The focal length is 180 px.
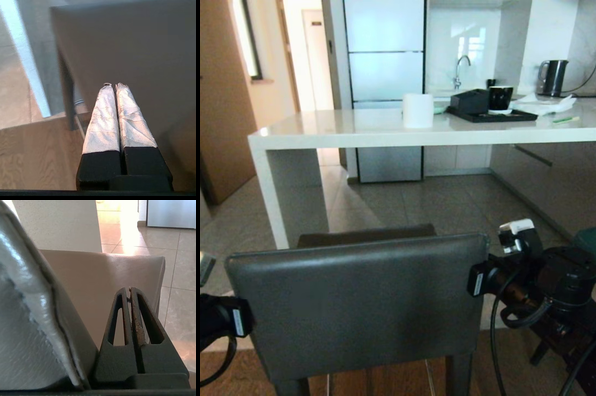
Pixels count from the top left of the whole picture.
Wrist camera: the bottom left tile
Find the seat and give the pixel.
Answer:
[104, 278]

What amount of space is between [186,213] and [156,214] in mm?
328

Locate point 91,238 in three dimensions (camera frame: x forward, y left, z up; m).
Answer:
(1.070, 0.034, 0.359)

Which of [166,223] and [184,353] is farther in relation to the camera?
[166,223]

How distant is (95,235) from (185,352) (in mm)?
842

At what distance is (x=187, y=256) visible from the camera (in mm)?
1496

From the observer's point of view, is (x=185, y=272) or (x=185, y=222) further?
(x=185, y=222)

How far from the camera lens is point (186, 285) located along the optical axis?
1.21 metres

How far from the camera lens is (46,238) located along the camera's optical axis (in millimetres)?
731

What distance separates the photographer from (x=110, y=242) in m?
1.91

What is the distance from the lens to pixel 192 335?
90.4 centimetres

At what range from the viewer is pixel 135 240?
186.1 cm

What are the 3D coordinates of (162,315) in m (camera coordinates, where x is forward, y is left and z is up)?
(1.039, -0.397, -0.108)

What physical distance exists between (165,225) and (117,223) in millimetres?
641

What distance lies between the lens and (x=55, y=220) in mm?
759

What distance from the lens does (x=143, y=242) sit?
5.918 feet

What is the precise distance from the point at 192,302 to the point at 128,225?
4.933 ft

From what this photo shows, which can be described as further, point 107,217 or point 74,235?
point 107,217
